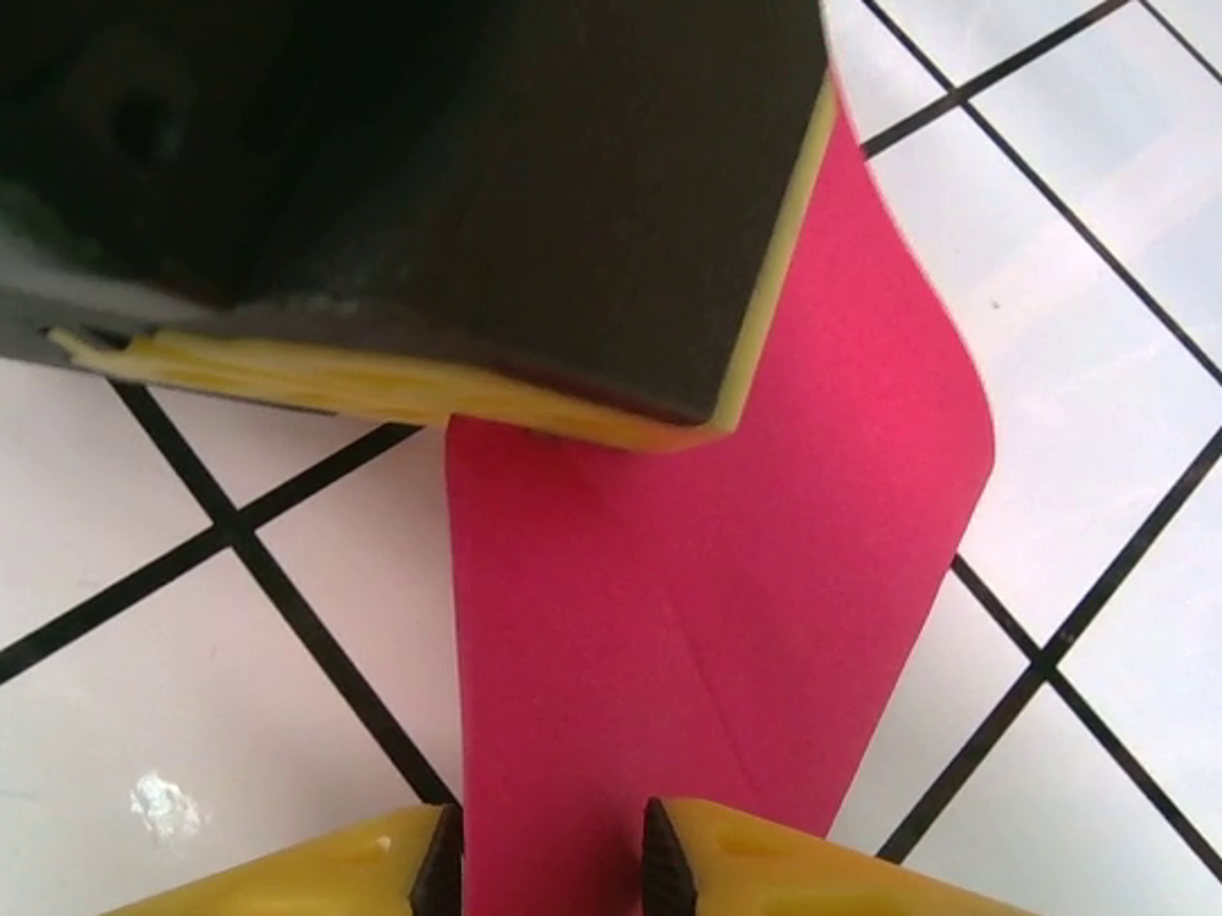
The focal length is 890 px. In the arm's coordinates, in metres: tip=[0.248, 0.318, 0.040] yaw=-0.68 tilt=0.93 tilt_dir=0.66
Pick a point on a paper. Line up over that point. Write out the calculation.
Paper: at (687, 624)
Going straight down, the gripper lands at: (495, 867)
Error right in the picture ~ 0.029 m
Error up in the picture ~ 0.035 m
Picture right, in the arm's axes = (cos(yaw), sin(yaw)) = (cos(-0.68), sin(-0.68)) = (0.778, -0.629)
Picture up, in the arm's axes = (-sin(yaw), cos(yaw)) = (0.629, 0.778)
Move = error right * picture right + error up * picture up = 0.029 * (0.778, -0.629) + 0.035 * (0.629, 0.778) = (0.045, 0.009) m
Target = tip + move = (0.248, 0.318) + (0.045, 0.009) = (0.293, 0.327) m
Length of the move = sqrt(0.045**2 + 0.009**2) = 0.046 m
Lined up before the move (within 0.02 m)? 0.046 >= 0.02, so no
